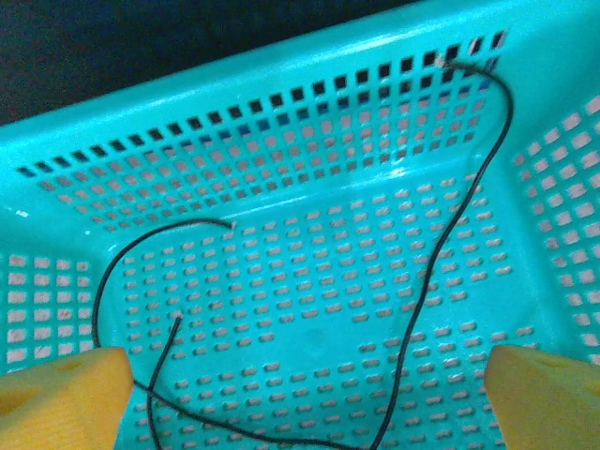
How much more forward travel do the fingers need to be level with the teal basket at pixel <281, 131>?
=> 13.1 centimetres.
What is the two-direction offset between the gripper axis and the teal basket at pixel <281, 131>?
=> Left: 1.3 centimetres, up: 3.2 centimetres.
